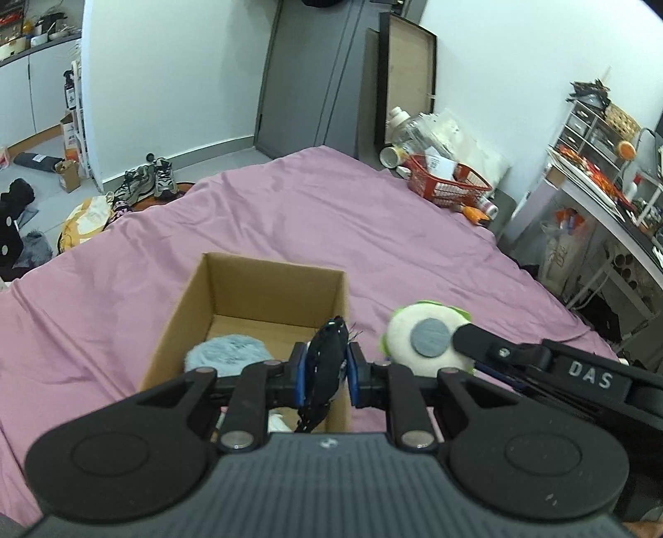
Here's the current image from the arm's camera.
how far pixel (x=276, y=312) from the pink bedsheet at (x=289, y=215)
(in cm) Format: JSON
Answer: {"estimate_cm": 22.2}
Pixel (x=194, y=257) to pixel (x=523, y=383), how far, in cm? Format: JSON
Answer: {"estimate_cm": 41.7}
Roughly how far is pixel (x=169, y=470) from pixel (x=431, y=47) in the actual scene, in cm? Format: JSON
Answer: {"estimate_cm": 122.2}
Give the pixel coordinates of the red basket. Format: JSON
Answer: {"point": [450, 182]}
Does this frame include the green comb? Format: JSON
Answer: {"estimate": false}
